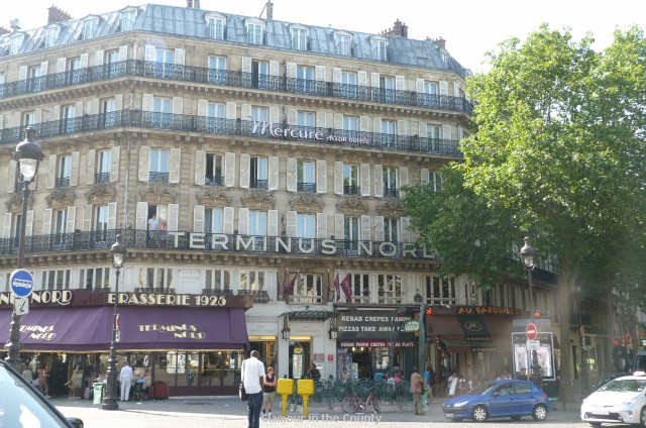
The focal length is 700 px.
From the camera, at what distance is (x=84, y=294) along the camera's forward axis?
30984 mm

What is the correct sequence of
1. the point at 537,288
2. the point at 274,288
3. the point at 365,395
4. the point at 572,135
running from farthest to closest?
the point at 537,288
the point at 274,288
the point at 572,135
the point at 365,395

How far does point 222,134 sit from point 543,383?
1869 cm

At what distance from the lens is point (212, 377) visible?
3231cm

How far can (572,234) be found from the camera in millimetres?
30906

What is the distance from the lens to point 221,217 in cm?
3384

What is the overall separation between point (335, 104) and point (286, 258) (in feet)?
29.1

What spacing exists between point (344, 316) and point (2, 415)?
3150 centimetres

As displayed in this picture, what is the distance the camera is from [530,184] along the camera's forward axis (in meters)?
29.3

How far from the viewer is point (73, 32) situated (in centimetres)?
3725

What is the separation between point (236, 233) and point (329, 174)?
5951 mm

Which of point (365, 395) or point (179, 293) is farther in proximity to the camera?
point (179, 293)

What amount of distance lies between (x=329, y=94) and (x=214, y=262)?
10965mm

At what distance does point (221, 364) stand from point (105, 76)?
15.2 meters

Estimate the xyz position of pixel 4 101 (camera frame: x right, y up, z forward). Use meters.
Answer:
(-16.55, 5.85, 36.19)

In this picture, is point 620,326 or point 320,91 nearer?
point 320,91

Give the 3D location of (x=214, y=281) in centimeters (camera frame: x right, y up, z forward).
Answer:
(-515, -318, 3303)

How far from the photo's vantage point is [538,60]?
3006 centimetres

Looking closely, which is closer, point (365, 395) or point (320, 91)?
point (365, 395)

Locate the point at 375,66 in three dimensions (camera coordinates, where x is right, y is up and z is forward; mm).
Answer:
(2914, 8131, 38281)

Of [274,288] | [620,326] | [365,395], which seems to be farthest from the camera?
[620,326]

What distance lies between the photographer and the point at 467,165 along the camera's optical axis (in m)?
32.4

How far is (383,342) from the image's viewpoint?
34.9 meters
